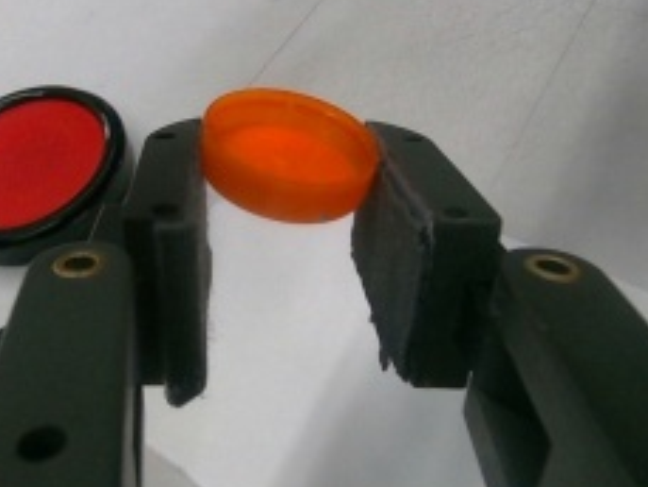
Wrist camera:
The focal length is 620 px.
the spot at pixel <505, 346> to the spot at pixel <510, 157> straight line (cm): 13
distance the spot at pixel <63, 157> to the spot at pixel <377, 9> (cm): 13
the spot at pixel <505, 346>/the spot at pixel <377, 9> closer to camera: spot at pixel <505, 346>
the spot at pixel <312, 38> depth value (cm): 24
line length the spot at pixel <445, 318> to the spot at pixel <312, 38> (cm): 18
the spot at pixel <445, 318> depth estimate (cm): 8
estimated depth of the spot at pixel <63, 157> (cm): 19
